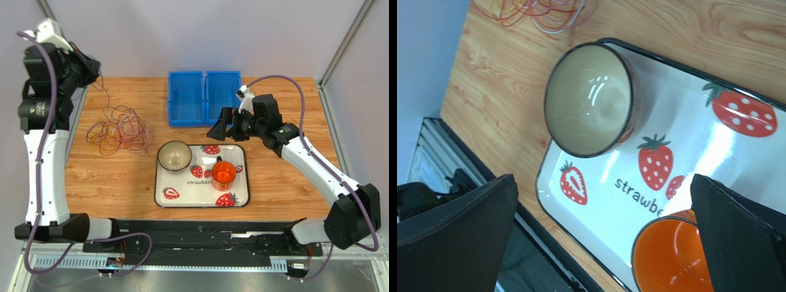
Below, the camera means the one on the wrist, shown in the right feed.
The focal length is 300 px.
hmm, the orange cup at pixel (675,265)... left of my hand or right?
right
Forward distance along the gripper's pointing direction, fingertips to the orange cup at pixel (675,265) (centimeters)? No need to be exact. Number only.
2
